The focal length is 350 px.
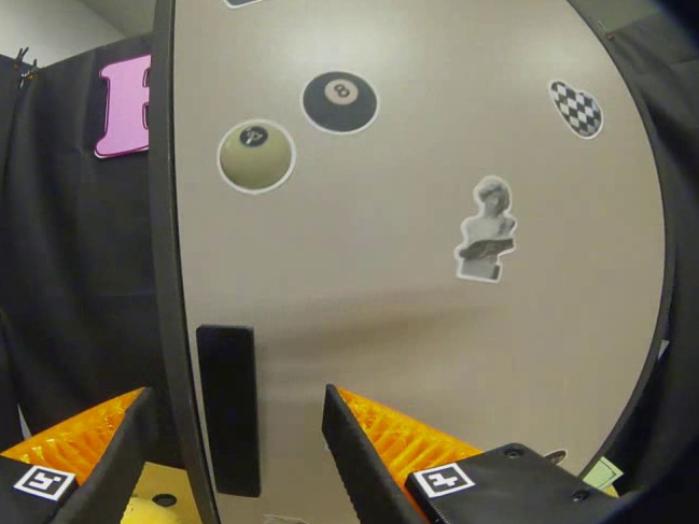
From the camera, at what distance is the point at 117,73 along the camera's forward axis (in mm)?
638

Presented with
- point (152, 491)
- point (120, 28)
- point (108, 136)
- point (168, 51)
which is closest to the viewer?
point (168, 51)

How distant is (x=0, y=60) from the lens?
1.568 ft

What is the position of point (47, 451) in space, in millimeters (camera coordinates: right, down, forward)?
(-85, 71, 60)

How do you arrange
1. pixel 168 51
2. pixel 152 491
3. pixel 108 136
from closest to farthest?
pixel 168 51 < pixel 152 491 < pixel 108 136

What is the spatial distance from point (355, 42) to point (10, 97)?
1.223m

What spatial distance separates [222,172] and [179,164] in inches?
1.23

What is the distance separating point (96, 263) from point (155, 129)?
26.65 inches

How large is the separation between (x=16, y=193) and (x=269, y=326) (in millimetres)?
991

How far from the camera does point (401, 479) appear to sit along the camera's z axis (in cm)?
8.3

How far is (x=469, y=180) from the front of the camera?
0.628 feet

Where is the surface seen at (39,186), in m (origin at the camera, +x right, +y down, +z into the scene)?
(-0.810, -0.236, 0.620)

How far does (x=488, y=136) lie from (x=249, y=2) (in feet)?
0.661

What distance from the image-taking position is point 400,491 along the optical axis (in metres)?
0.075

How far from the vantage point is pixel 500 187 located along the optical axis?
191 mm

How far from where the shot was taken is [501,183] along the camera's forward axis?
0.627 ft

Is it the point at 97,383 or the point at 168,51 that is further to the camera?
the point at 97,383

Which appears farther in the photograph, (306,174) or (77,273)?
(77,273)

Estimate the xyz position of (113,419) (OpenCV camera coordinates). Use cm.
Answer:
(-8.3, 7.1, 9.5)

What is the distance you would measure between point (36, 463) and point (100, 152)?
881mm

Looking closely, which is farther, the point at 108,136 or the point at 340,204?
the point at 108,136

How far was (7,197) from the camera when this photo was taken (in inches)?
23.56

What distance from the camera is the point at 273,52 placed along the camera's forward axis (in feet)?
0.610
